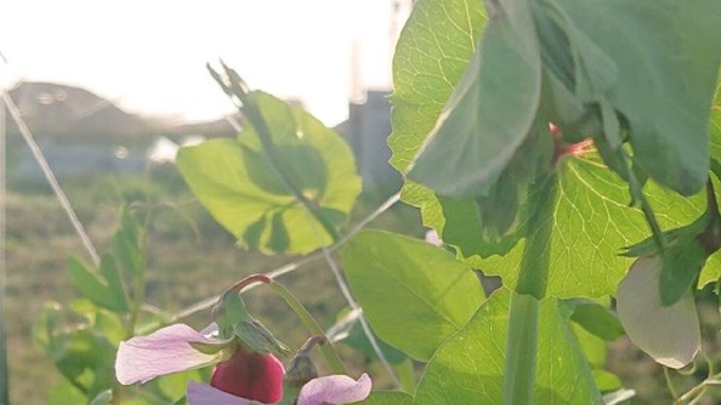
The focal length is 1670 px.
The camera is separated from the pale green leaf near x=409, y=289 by 50.7 centimeters.
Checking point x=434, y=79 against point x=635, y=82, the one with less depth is point x=635, y=82.
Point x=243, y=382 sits 38.7 centimeters from the camera.
